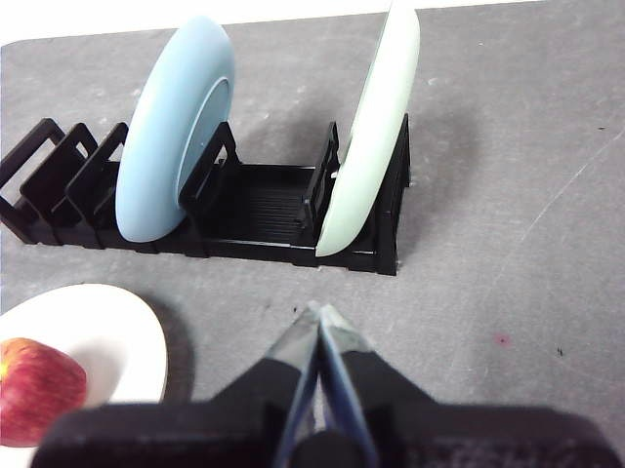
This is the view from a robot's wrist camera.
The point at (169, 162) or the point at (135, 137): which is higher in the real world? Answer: The point at (135, 137)
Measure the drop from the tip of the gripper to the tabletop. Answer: 7.6 inches
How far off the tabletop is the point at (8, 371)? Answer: 2.8 inches
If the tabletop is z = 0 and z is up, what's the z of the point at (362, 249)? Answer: 0.9 inches
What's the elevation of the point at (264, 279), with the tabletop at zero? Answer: 0.0 inches
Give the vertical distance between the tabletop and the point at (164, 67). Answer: 7.1 inches
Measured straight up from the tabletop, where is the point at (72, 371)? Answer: 1.4 inches
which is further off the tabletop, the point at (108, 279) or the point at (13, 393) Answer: The point at (13, 393)
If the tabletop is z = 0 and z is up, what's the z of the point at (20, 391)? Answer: 2.6 inches
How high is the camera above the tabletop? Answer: 12.2 inches
